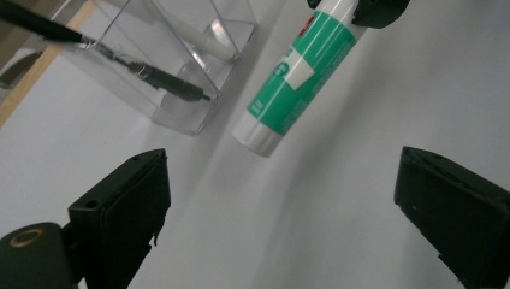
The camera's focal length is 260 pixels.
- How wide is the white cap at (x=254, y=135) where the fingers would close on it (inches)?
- 0.5 inches
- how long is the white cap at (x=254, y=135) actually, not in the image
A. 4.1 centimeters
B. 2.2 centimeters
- B.
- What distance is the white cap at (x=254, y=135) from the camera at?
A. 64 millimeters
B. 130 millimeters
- B.
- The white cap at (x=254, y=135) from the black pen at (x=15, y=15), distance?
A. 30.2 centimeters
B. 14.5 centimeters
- B.
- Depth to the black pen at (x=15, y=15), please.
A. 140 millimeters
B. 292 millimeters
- A.
